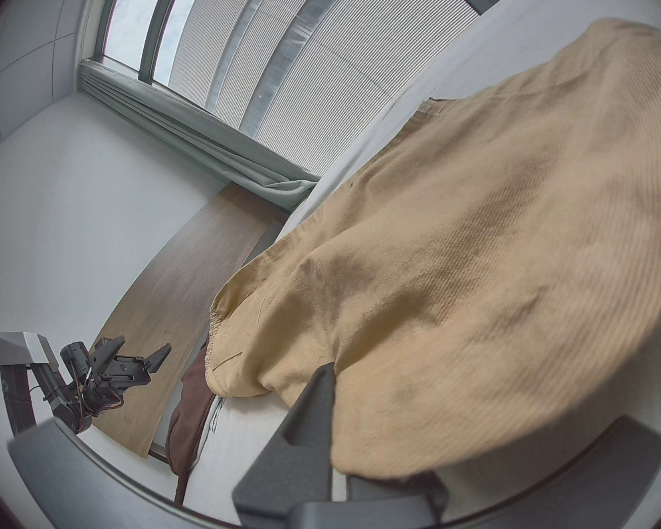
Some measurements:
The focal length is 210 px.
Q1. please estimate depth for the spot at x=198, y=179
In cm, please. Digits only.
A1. 112.0

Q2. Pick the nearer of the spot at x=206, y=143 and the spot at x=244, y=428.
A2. spot at x=244, y=428

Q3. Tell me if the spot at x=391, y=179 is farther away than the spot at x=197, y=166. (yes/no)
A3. no

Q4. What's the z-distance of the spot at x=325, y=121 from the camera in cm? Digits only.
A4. 93.5

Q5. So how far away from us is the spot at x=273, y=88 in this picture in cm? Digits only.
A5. 85.5

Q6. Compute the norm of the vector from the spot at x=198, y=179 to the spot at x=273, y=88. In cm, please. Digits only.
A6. 71.3

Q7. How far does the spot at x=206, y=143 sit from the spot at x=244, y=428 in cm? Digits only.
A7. 137.2

